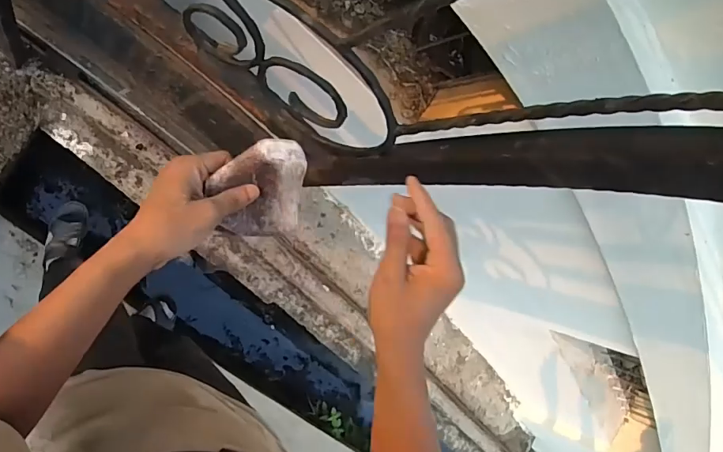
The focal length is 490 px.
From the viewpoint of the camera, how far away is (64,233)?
3.711 ft

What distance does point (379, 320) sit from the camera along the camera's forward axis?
38.9cm

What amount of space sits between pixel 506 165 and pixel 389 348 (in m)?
0.184

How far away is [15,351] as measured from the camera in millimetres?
293

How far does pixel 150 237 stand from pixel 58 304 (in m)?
0.093

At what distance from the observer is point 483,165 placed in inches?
16.64

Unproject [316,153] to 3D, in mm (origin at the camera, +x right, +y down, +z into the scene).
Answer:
(-59, -98, 661)

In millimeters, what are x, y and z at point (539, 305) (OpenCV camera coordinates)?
(444, 172, 1118)

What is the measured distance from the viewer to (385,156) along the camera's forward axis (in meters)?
0.553

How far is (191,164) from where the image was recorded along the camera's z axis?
39.0cm

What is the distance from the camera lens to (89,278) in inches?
13.15

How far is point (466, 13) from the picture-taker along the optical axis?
0.480 m

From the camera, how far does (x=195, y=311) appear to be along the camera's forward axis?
1.883 m

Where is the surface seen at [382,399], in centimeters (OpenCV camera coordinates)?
(2.4, 15.2, 41.4)
